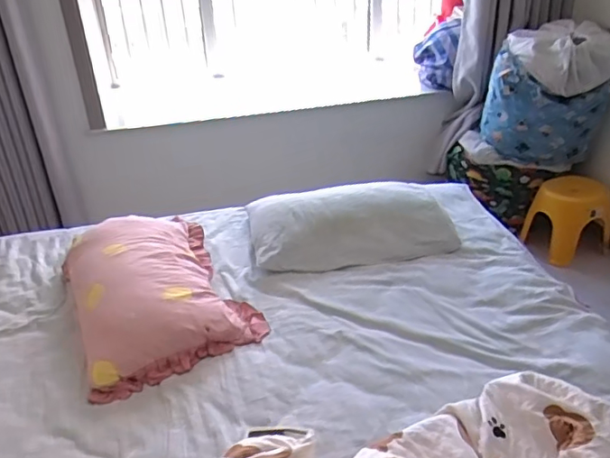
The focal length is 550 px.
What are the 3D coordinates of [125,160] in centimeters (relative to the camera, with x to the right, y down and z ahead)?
(-91.9, -35.4, 280.2)

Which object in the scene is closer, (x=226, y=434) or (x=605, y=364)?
(x=226, y=434)

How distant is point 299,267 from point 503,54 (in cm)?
163.6

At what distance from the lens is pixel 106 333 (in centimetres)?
136.0

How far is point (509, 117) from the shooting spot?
2.72m

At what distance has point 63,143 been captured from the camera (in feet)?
8.49

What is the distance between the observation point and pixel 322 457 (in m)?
1.09

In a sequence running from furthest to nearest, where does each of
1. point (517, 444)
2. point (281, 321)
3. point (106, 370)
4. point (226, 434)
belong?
point (281, 321), point (106, 370), point (226, 434), point (517, 444)

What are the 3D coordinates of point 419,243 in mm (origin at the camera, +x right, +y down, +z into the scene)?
(368, 48, 1761)

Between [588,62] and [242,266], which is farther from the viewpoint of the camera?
[588,62]

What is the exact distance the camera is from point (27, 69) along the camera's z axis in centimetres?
235.8

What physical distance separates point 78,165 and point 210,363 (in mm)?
1693

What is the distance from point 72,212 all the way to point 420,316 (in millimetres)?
1921

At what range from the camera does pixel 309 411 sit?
121.3 centimetres

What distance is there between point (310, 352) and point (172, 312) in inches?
14.41

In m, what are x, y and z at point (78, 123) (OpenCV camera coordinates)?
(-1.085, -0.509, 2.621)

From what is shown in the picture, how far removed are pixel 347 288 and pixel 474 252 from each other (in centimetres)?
47.7

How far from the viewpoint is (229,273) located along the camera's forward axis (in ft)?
5.61

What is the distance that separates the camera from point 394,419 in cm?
119.2

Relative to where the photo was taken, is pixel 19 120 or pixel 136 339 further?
pixel 19 120

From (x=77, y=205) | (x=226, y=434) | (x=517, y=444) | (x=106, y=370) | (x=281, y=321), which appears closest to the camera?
(x=517, y=444)

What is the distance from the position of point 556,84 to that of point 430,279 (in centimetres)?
131.0

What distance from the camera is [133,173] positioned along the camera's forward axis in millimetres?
2846
